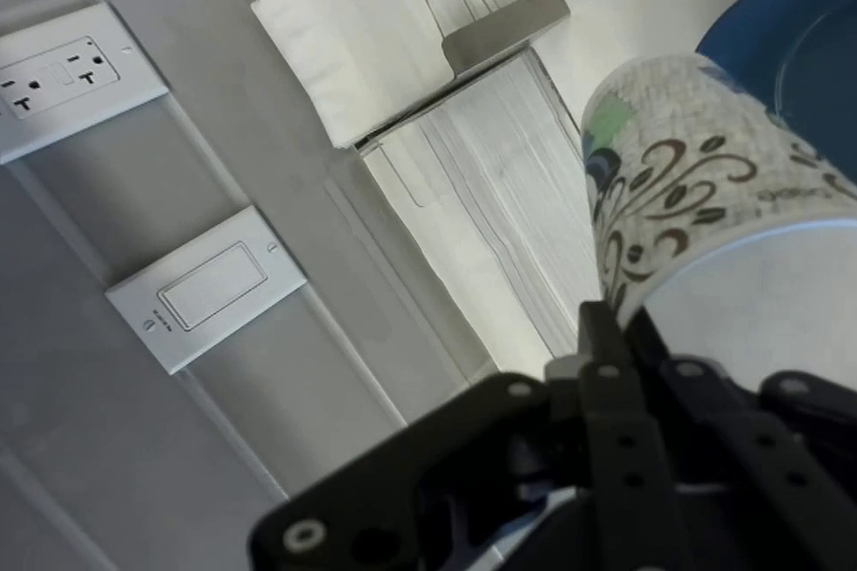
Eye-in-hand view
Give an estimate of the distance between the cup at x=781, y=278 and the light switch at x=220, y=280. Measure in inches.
About 15.9 inches.
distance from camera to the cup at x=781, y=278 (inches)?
About 7.5 inches.
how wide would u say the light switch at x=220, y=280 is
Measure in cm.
About 7.0 centimetres.
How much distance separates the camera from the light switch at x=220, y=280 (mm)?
About 470 millimetres.
